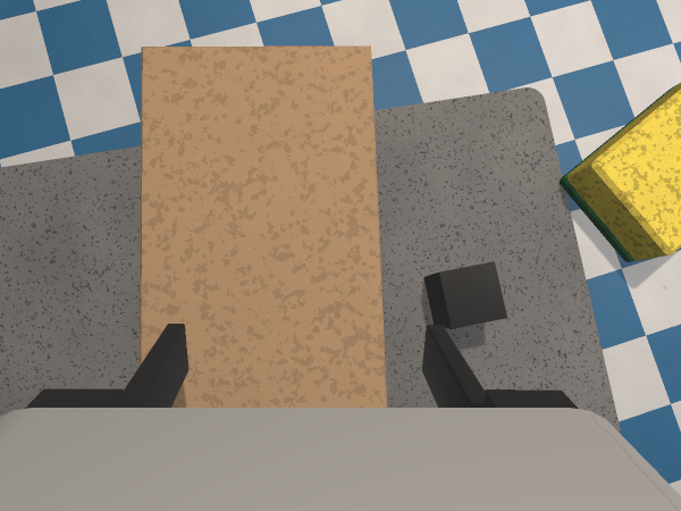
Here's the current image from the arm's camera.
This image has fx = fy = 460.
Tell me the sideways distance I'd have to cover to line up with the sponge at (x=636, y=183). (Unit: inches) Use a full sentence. The TCP must translate sideways to align with the sponge at (x=636, y=183), by 5.9 inches to the right.
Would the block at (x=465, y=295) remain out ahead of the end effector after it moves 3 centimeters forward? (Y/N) Y
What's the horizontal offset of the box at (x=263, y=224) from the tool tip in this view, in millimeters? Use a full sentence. Compared with the fingertips, the box at (x=263, y=224) sits off to the side by 15 millimeters to the left.
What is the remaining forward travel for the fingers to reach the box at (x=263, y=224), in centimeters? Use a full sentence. Counting only the direction the gripper points, the box at (x=263, y=224) is ahead of the jaw tips by 4.1 centimeters.
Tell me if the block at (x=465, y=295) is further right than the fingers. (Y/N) Y
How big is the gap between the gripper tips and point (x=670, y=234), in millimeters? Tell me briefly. Straight-line range from the fingertips to point (x=670, y=234): 184 millimeters.
